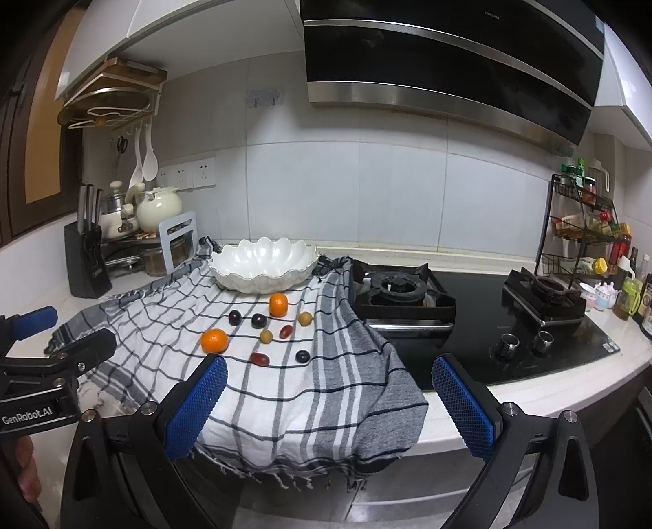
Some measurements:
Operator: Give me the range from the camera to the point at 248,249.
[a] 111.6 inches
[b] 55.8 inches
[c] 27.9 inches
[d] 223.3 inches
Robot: [c] 27.9 inches
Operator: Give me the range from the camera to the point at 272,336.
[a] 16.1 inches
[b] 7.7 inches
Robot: [a] 16.1 inches
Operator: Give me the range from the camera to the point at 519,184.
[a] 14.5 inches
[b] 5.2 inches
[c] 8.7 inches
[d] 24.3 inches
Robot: [d] 24.3 inches
